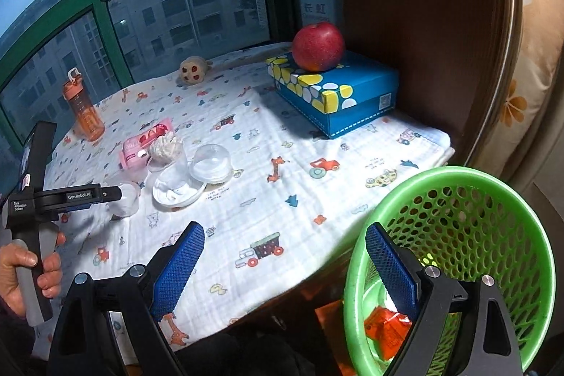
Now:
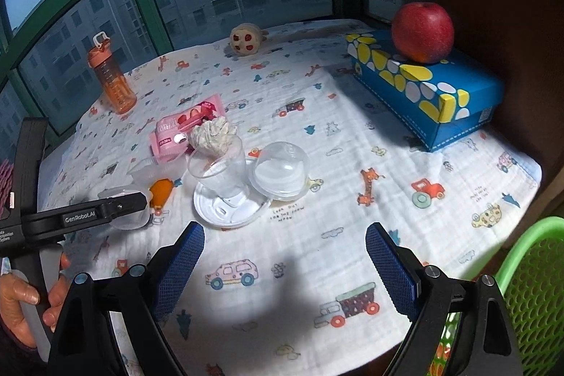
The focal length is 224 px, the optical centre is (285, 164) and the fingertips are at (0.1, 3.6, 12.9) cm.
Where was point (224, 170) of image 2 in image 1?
[173, 170]
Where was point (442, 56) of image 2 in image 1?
[333, 62]
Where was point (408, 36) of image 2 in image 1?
[300, 53]
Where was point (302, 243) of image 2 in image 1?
[227, 211]
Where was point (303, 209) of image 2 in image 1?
[228, 190]
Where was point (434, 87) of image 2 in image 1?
[319, 88]
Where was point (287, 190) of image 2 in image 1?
[216, 176]
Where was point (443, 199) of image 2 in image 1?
[338, 170]
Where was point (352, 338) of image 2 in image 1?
[264, 273]
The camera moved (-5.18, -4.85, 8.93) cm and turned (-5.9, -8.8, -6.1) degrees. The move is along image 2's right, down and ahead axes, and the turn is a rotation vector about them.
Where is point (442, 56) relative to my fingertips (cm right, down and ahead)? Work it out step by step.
Same point in image 1: (333, 62)
Lens distortion: too large to triangulate
Estimated depth ≈ 20.1 cm
Right of the camera ≈ 19.4 cm
Down from the camera ≈ -13.3 cm
Offset = (right, down, depth) − fingertips = (19.4, -13.3, 20.1) − (0.1, 3.6, 12.9) = (19.3, -16.9, 7.2) cm
Would closing now pinch that exact spot? no
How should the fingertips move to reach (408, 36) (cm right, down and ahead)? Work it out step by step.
Same point in image 1: (300, 53)
Lens distortion: too large to triangulate
Estimated depth ≈ 20.0 cm
Right of the camera ≈ 14.4 cm
Down from the camera ≈ -15.0 cm
Offset = (right, down, depth) − fingertips = (14.4, -15.0, 20.0) − (0.1, 3.6, 12.9) = (14.3, -18.6, 7.1) cm
Would closing now pinch that exact spot? no
